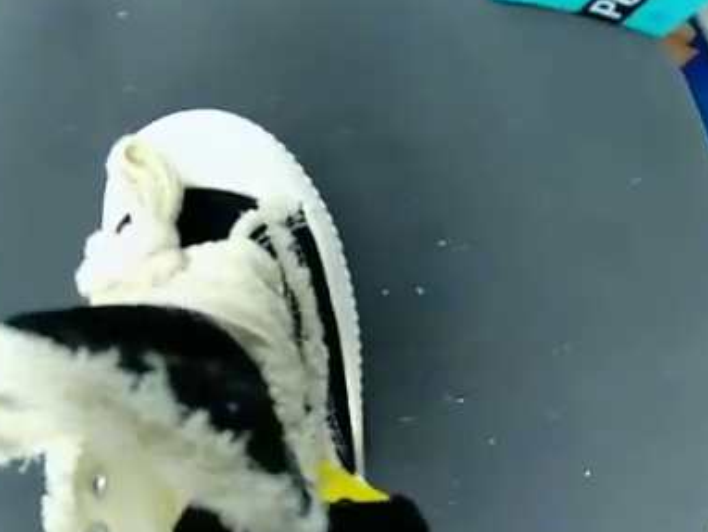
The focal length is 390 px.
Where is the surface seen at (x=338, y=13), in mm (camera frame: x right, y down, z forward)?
(-3, -151, 198)

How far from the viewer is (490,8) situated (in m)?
0.212

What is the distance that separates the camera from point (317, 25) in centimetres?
19.5

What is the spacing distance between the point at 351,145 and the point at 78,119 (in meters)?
0.159

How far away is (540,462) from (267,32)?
285 mm

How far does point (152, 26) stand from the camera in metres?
0.185

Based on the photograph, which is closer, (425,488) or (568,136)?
(425,488)

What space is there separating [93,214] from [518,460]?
263 mm

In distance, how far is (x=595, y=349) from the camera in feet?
0.629

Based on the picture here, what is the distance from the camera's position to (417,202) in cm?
18.7

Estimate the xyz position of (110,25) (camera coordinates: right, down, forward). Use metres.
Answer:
(-0.150, -0.168, 0.183)

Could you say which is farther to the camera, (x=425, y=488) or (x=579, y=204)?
(x=579, y=204)

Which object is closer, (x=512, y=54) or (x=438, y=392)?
(x=438, y=392)

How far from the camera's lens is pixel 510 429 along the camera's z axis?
0.591 feet

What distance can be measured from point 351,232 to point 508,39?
0.173m

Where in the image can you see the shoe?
(236, 234)

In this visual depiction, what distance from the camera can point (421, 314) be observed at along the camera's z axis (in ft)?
0.595

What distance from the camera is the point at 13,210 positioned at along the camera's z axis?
0.164 meters
